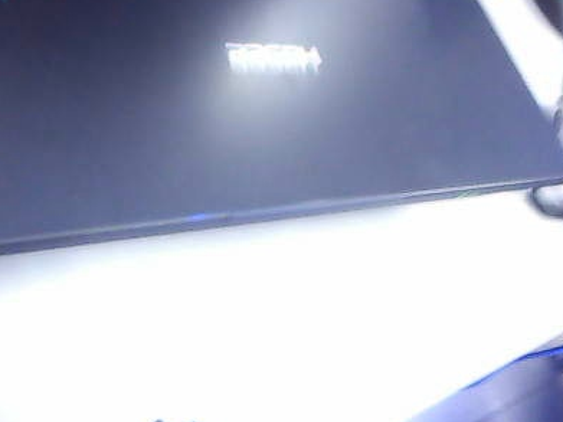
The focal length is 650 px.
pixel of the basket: not in this picture
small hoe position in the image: not in the image
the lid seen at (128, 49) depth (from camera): 25.2 cm
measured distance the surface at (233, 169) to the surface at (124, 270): 7.1 cm
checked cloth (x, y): no checked cloth in this image
